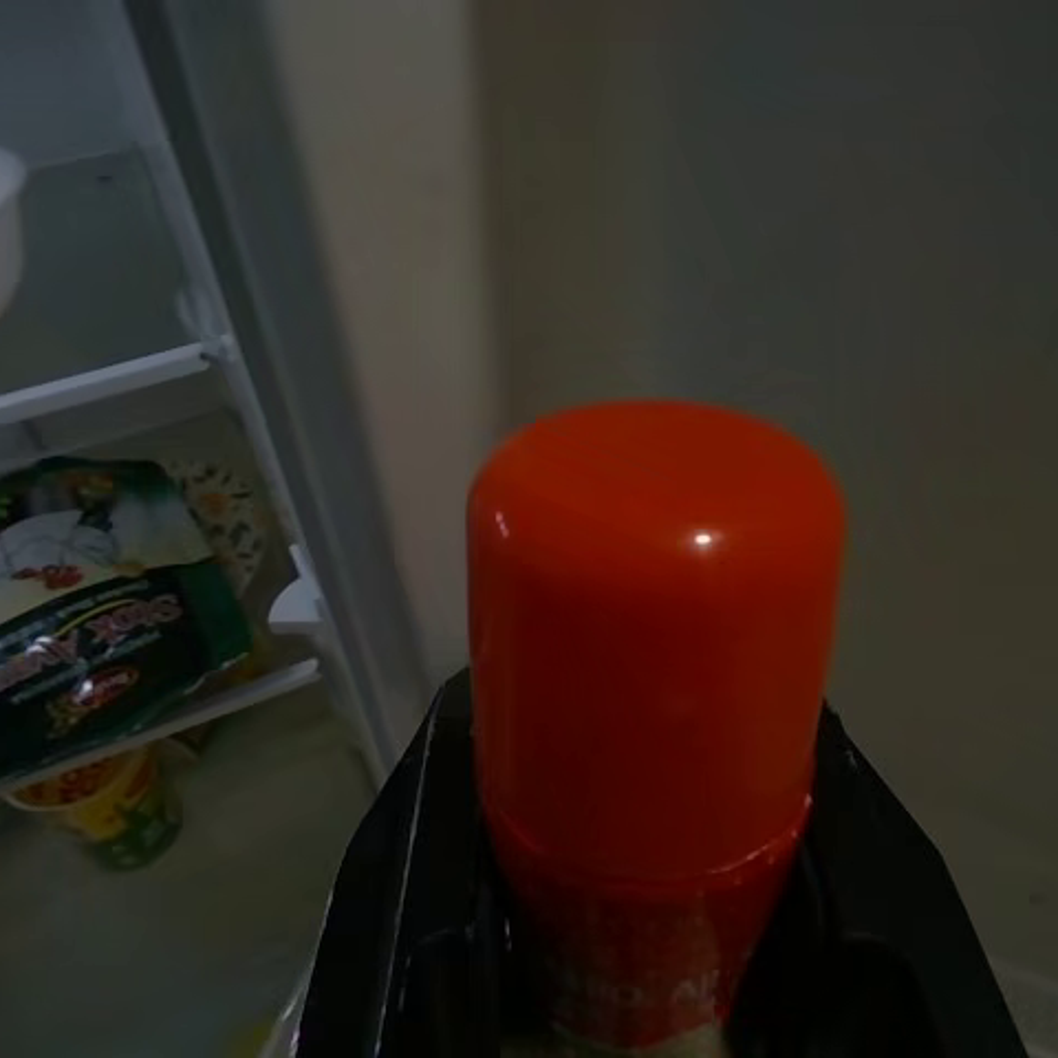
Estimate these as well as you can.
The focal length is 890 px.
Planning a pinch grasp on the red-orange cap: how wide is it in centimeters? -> Just about 2.5 cm.
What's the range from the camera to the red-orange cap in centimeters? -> It's 5.6 cm away.
